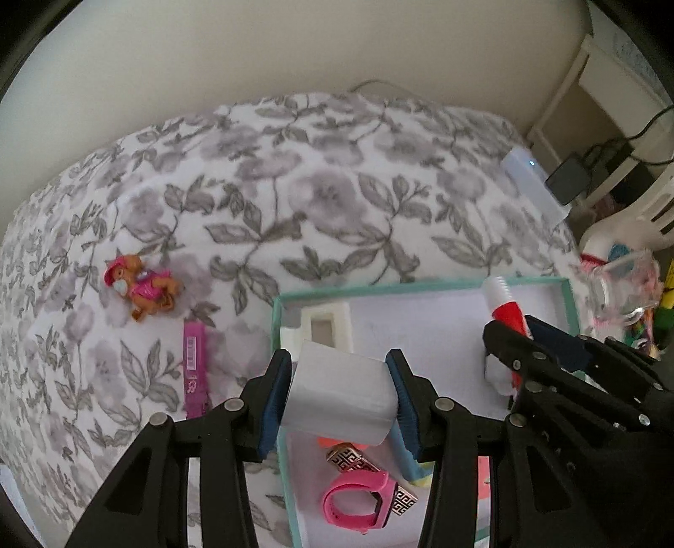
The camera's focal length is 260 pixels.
From the camera's viewpoint, the farther of the spot at pixel (335, 503) and the white block at (337, 400) is the spot at pixel (335, 503).
A string stretched from the floral bedspread at (320, 194) to the magenta stick at (194, 362) would measure 19 cm.
Measured from the camera, the spot at pixel (313, 167) is 25 cm away.
The patterned bar at (353, 459) sits 15 cm from the camera.
As for the spot at pixel (290, 503) and the floral bedspread at (320, 194), the farther away is the floral bedspread at (320, 194).
The spot at pixel (145, 148) has a depth from the camera of 26 cm.
The distance separating the spot at pixel (290, 503) and the red bottle at (505, 307) is roughly 19 cm.
